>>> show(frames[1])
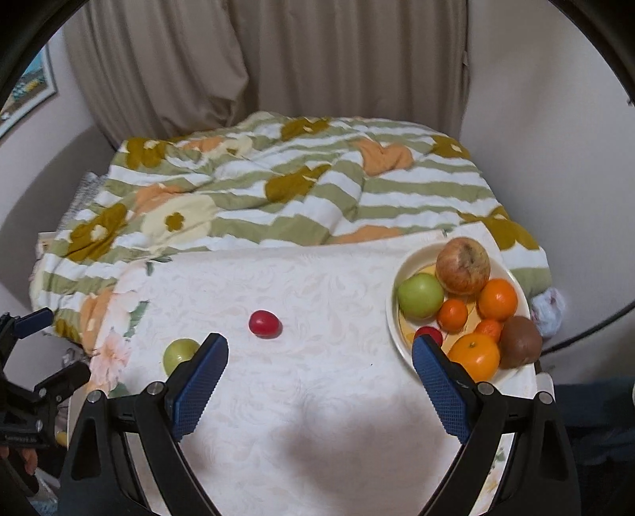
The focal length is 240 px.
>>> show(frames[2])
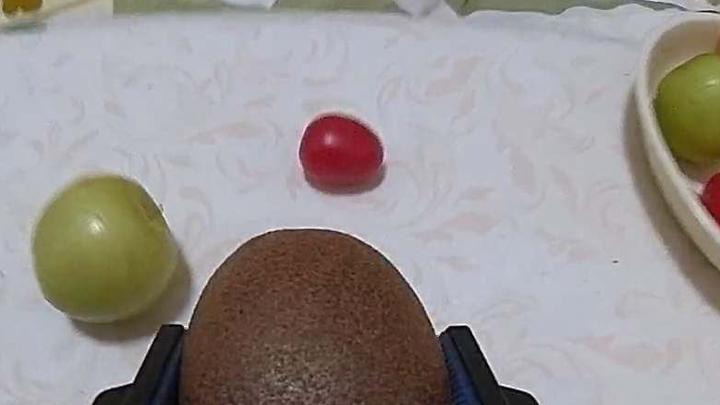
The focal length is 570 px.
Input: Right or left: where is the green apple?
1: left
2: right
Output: 2: right
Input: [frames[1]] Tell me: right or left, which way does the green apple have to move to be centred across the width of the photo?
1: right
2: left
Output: 2: left
